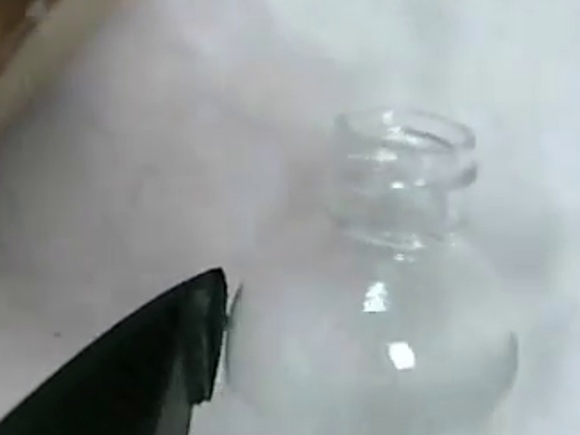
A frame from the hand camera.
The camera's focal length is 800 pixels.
Judging from the image, how far is the spot at pixel (366, 264) from the spot at pixel (520, 181)? (in centimetres) Leave out the unit. 2.9
From where this photo was taken, how far away is the spot at pixel (97, 93)? (in centimetres) Leave out the unit. 13.2
How much distance separates the camera from the spot at pixel (398, 224)? (in centimetres) Leave out the unit. 13.4
What distance separates the spot at pixel (77, 197) from the camera? (in centimetres) Leave out the unit. 13.8
